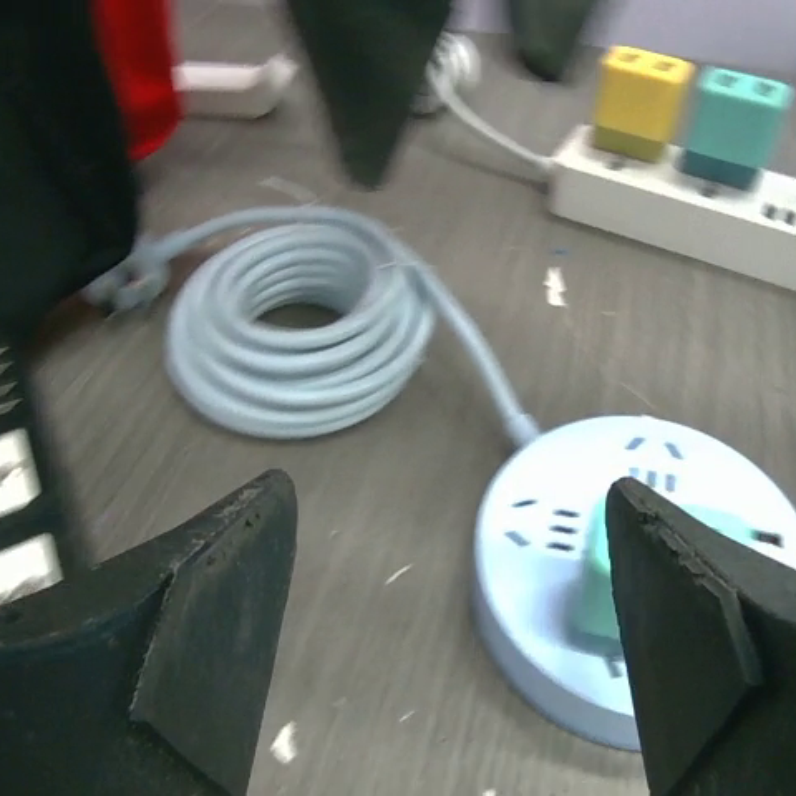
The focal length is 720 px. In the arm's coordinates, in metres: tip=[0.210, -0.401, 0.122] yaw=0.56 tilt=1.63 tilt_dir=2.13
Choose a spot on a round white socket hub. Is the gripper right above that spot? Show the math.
Round white socket hub: at (558, 659)
Spot straight below the gripper: (465, 689)
Offset right in the picture ≈ 0.027 m
Offset up in the picture ≈ -0.003 m
Picture right, in the arm's axes = (cos(yaw), sin(yaw)) = (cos(0.56), sin(0.56)) = (0.847, 0.531)
Picture up, in the arm's axes = (-sin(yaw), cos(yaw)) = (-0.531, 0.847)
Move = offset right * picture right + offset up * picture up = 0.027 * (0.847, 0.531) + (-0.003) * (-0.531, 0.847) = (0.024, 0.012) m
Target = tip + move = (0.210, -0.401) + (0.024, 0.012) = (0.234, -0.389) m
Distance to move = sqrt(0.024^2 + 0.012^2) = 0.027 m
Lined up (within 0.02 m)? 0.027 >= 0.02, so no
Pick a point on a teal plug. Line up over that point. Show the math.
Teal plug: at (743, 100)
Spot straight below the gripper: (465, 689)
Offset right in the picture ≈ 0.132 m
Offset up in the picture ≈ 0.236 m
Picture right, in the arm's axes = (cos(yaw), sin(yaw)) = (cos(0.56), sin(0.56)) = (0.847, 0.531)
Picture up, in the arm's axes = (-sin(yaw), cos(yaw)) = (-0.531, 0.847)
Move = offset right * picture right + offset up * picture up = 0.132 * (0.847, 0.531) + 0.236 * (-0.531, 0.847) = (-0.014, 0.270) m
Target = tip + move = (0.210, -0.401) + (-0.014, 0.270) = (0.196, -0.131) m
Distance to move = sqrt((-0.014)^2 + 0.270^2) = 0.270 m
Lined up already (within 0.02 m)? 0.270 >= 0.02, so no
